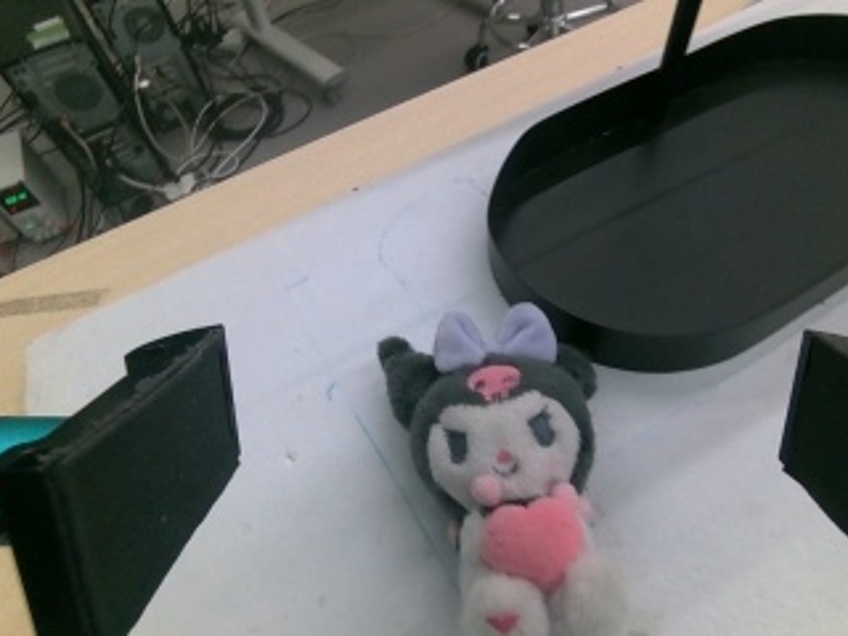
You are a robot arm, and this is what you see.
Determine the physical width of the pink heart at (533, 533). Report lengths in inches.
1.1 inches
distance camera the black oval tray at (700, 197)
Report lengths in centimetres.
31.0 centimetres
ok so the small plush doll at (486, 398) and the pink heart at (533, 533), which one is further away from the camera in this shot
the small plush doll
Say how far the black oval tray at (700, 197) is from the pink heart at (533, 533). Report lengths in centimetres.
22.3 centimetres
